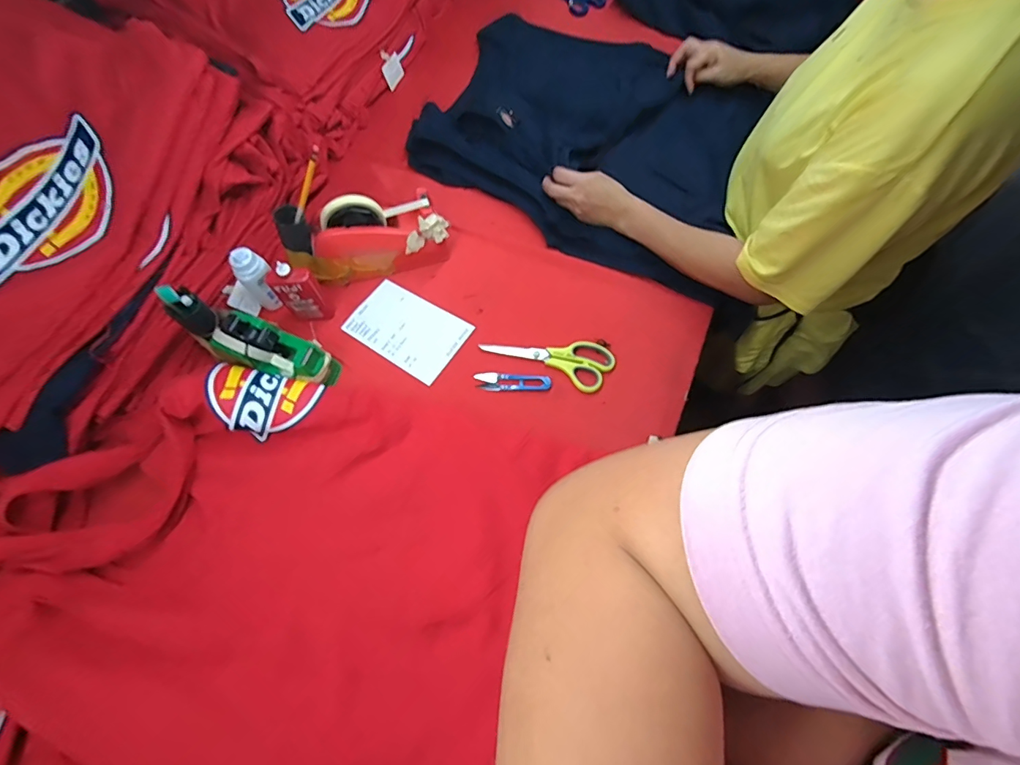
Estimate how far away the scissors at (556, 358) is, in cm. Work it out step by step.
Opposite edges: (483, 351), (612, 352)
Real size parallel to the image plane: about 18.2 cm
Size in pixels = sqrt((612 - 483)^2 + (352 - 351)^2) = 129 px
Focal length: about 470 px
Distance from the camera = focal length * real size / size in pixels = 470 * 18.2 / 129 = 66.3 cm
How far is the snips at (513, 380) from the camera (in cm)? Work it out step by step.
Opposite edges: (474, 379), (551, 379)
Real size parallel to the image plane: about 10.6 cm
Size in pixels = 551 - 474 = 77 px
Distance from the camera = focal length * real size / size in pixels = 470 * 10.6 / 77 = 64.7 cm
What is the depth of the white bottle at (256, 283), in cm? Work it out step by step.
Opposite edges: (240, 247), (270, 310)
Real size parallel to the image plane: about 9.8 cm
Size in pixels = sqrt((270 - 240)^2 + (310 - 247)^2) = 70 px
Distance from the camera = focal length * real size / size in pixels = 470 * 9.8 / 70 = 65.8 cm
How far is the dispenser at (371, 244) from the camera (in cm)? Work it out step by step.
Opposite edges: (284, 249), (448, 222)
Real size parallel to the image plane: about 24.1 cm
Size in pixels = sqrt((448 - 284)^2 + (249 - 222)^2) = 166 px
Distance from the camera = focal length * real size / size in pixels = 470 * 24.1 / 166 = 68.2 cm
